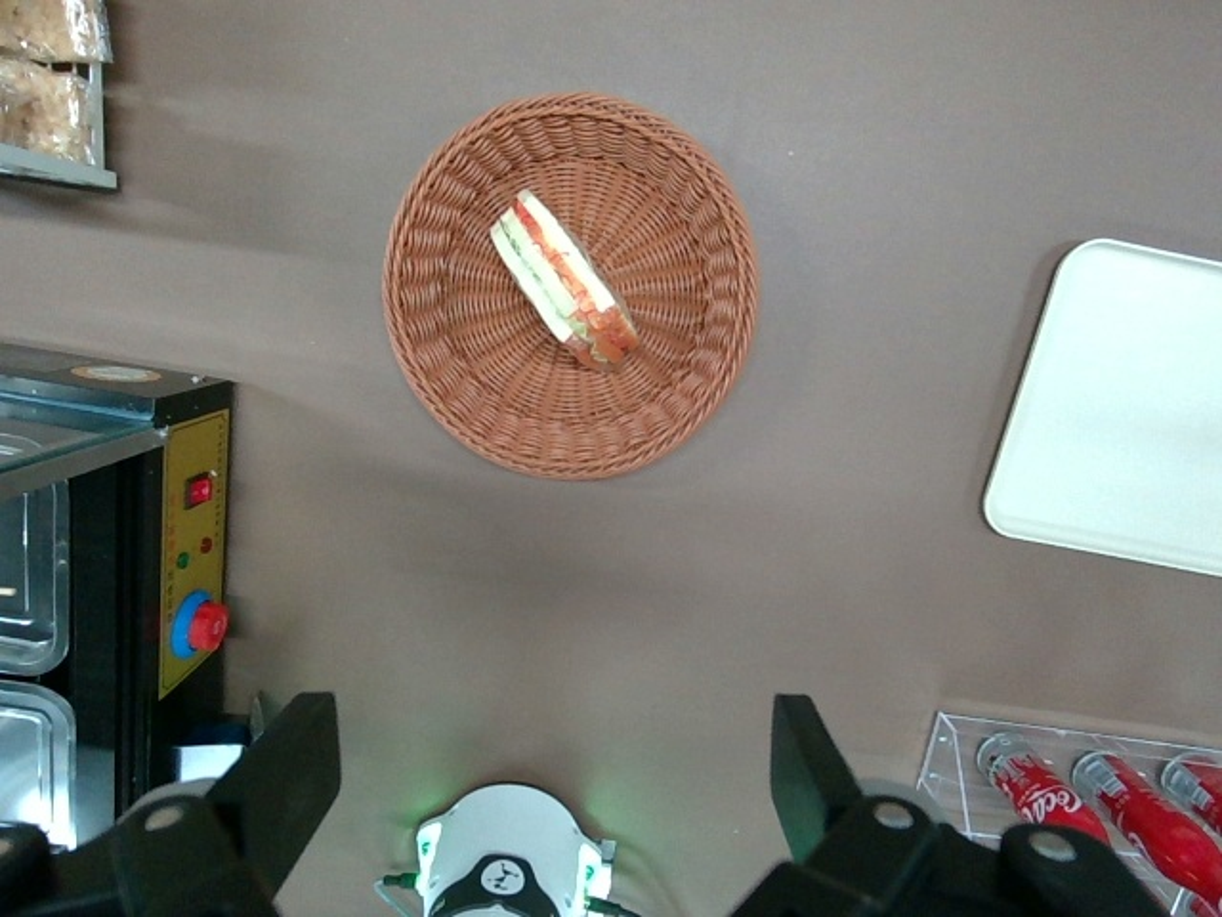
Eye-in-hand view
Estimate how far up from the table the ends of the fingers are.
50.0 cm
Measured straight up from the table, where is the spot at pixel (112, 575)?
14.1 cm
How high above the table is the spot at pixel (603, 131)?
4.1 cm
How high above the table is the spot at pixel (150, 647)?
12.7 cm
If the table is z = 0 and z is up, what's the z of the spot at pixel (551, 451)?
3.9 cm
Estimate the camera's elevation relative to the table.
64.6 cm
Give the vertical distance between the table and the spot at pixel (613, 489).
0.0 cm
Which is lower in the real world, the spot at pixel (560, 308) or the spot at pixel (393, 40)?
the spot at pixel (393, 40)
